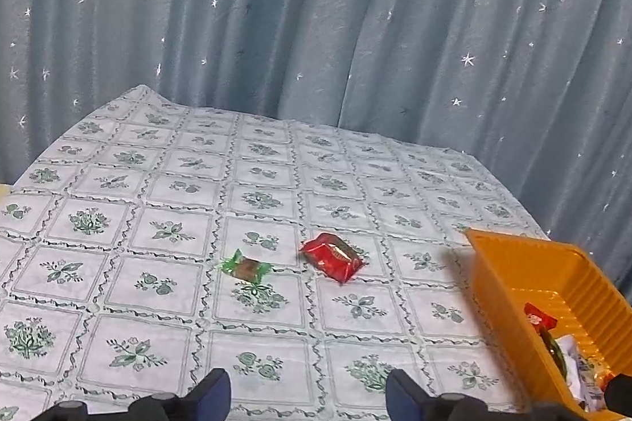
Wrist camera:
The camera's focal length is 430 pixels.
Along its longest axis, how long is the red snack at pixel x=328, y=254?
=> 2.2 inches
Would you mind estimating how wide the red snack at pixel x=328, y=254 is?
=> 1.5 inches
